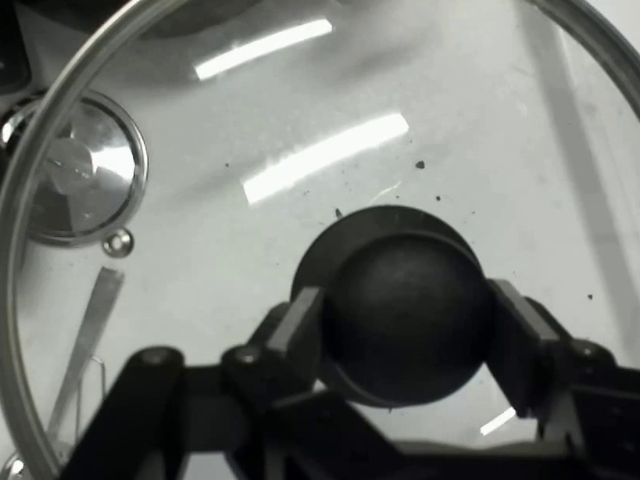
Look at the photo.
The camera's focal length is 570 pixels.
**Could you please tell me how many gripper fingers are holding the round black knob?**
Two gripper fingers are holding the knob.

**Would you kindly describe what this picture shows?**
A black robotic gripper is grasping the dark knob of a large glass lid above a pale surface, with a shiny round metal object and other items at the left.

**How much distance separates the camera from the spot at column 80, row 1? Tell me briefly.**
Roughly 307 millimeters.

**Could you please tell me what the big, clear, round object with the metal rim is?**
A glass lid.

**Find the distance between pixel column 109, row 449 and the spot at column 80, row 1. Tell me briefly.**
Looks like 287 millimeters.

